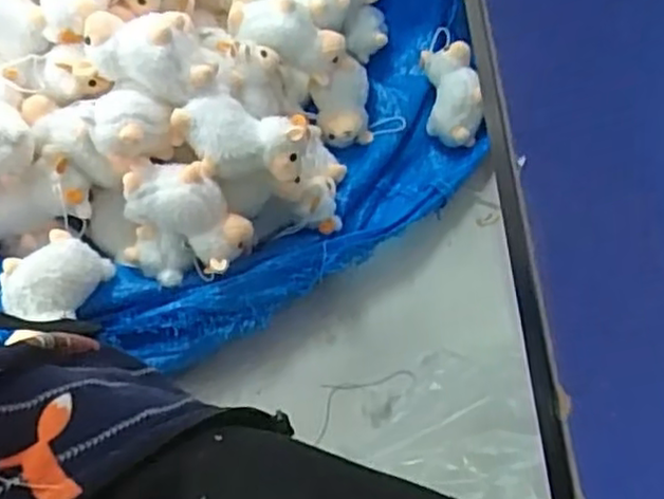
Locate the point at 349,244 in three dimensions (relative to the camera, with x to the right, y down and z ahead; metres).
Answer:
(0.018, -0.005, 0.732)

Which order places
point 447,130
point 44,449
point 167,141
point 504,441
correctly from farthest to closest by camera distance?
point 447,130, point 167,141, point 504,441, point 44,449

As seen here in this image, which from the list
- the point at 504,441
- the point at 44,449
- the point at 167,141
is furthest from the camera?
the point at 167,141

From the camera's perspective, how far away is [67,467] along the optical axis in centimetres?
30.3

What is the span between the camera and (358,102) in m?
0.855

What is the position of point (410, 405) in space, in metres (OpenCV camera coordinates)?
(0.078, 0.154, 0.704)

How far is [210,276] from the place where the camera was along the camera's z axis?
703 mm

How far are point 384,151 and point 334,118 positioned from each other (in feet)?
0.229

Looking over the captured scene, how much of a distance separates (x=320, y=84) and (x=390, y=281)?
0.784 ft

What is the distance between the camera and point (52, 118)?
68.0cm

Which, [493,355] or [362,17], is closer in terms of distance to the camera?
[493,355]

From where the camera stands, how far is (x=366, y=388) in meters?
0.728

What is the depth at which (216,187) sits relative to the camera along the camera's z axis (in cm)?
66.4

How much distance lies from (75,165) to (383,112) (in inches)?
14.47

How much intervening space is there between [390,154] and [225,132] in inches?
9.93

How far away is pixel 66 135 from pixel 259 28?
23.4cm

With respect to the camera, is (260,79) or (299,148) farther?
(260,79)

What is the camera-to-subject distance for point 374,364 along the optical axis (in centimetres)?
74.5

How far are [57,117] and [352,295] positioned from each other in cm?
35.7

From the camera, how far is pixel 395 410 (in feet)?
2.319

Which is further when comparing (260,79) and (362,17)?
(362,17)

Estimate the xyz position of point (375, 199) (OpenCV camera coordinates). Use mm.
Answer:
(51, -59, 829)

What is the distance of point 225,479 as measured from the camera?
323 millimetres
